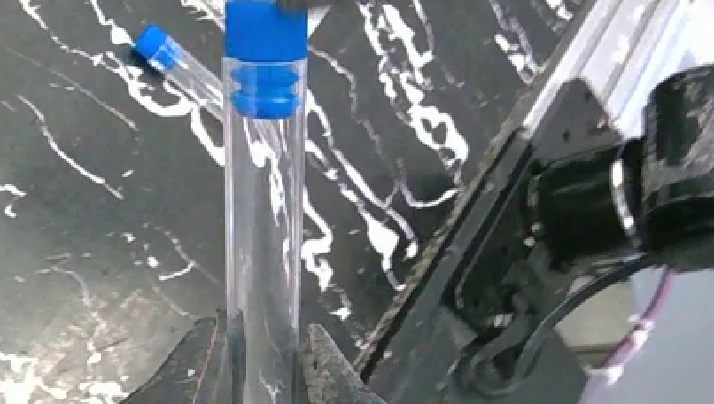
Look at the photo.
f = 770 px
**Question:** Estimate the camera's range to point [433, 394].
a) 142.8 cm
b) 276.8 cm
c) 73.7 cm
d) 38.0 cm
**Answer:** d

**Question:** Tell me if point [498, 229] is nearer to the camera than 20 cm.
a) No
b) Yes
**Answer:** a

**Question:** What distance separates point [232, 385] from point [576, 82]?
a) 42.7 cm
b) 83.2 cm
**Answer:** a

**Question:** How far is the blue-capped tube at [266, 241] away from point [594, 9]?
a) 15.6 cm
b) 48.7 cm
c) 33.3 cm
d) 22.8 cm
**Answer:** b

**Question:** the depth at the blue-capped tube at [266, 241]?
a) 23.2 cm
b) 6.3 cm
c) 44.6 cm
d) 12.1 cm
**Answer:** d

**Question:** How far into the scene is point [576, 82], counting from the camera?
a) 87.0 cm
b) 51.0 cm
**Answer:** b

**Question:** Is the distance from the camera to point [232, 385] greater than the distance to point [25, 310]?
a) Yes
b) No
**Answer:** b

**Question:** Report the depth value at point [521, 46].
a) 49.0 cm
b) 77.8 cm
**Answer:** a

